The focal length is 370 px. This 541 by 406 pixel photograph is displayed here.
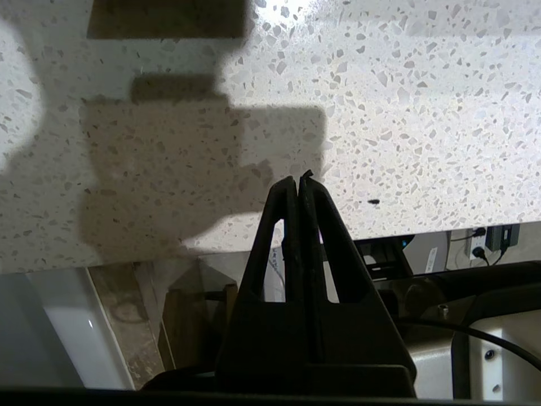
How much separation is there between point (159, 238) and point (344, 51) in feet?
0.430

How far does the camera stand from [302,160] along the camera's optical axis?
7.22 inches

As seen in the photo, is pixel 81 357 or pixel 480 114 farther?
pixel 81 357

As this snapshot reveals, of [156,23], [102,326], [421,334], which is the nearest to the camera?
[156,23]

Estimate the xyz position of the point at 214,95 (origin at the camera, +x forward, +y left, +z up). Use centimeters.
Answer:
(16.1, 2.5, 4.7)

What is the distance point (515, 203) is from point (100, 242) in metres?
0.238

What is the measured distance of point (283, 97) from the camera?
0.166m

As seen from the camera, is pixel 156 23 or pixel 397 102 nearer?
pixel 156 23

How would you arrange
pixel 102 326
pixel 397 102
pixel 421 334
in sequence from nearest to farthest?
pixel 397 102 → pixel 421 334 → pixel 102 326

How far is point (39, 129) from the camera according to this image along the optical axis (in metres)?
0.159

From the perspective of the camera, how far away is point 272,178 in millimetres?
187

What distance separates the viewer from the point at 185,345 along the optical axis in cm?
82.8

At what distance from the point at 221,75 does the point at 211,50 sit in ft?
0.036

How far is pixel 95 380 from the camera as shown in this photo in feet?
2.009

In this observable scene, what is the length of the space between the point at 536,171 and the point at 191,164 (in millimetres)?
189

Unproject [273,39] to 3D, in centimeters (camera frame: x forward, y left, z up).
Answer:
(15.3, -0.1, 6.8)

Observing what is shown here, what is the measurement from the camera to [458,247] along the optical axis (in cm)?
126.2

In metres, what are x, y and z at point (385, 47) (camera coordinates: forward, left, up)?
(0.160, -0.050, 0.068)

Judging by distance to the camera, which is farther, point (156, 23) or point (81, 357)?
point (81, 357)

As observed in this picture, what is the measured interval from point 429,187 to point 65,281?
0.527 m

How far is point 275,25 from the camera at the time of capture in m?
0.150

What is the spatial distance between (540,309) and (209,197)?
333 mm

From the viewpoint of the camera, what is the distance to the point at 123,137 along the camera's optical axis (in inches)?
6.54
